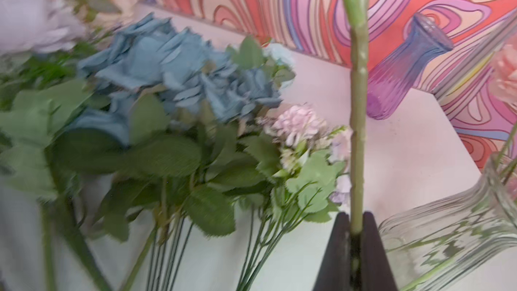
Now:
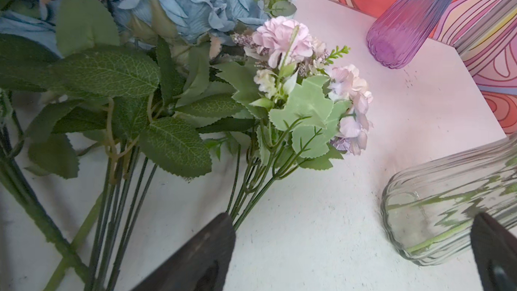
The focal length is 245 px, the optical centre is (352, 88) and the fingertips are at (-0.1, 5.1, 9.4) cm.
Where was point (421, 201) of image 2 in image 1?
[406, 245]
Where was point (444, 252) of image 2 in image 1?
out of view
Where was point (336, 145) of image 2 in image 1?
[333, 199]
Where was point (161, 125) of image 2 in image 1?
[199, 194]
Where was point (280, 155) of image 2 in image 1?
[288, 211]
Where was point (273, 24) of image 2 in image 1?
[291, 113]
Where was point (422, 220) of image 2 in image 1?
[408, 263]
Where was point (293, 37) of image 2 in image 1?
[305, 122]
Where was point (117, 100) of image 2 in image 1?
[170, 177]
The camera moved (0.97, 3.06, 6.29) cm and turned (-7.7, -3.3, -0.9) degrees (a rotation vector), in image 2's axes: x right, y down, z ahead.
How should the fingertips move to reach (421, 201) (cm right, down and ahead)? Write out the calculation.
Same point in image 1: (406, 245)
Lens distortion: small
Without the rotation = (406, 245) rotated by (7.7, 3.3, 0.9) degrees = (414, 205)
Disparity in x = 414 - 421 = -7 px, too small to triangulate
Estimated depth ≈ 26.1 cm
Right of the camera ≈ 7.3 cm
Down from the camera ≈ 11.2 cm
From the fingertips = (right, down, depth) - fingertips = (7.3, 11.2, 26.1) - (-0.1, 5.1, 9.4) = (7.4, 6.1, 16.7) cm
Would closing now pinch that exact spot? no
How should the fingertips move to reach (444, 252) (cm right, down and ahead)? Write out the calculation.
Same point in image 1: out of view, so can't triangulate
Estimated depth ≈ 25.5 cm
Right of the camera ≈ 9.6 cm
Down from the camera ≈ 15.9 cm
From the fingertips = (right, down, depth) - fingertips = (9.6, 15.9, 25.5) - (-0.1, 5.1, 9.4) = (9.7, 10.8, 16.1) cm
Would closing now pinch that exact spot? no
